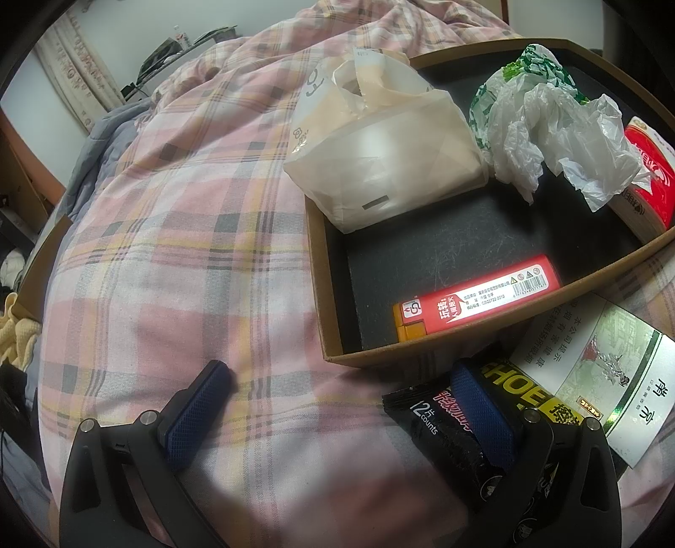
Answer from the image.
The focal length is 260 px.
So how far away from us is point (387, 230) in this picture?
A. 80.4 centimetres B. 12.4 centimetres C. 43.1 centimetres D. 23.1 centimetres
B

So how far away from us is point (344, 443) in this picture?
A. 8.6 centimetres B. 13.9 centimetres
A

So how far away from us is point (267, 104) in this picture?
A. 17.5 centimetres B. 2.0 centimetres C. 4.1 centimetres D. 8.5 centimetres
A

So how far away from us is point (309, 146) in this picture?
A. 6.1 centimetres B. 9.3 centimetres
B

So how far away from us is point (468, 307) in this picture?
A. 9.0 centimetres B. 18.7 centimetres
A

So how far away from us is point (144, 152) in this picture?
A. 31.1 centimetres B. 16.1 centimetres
B

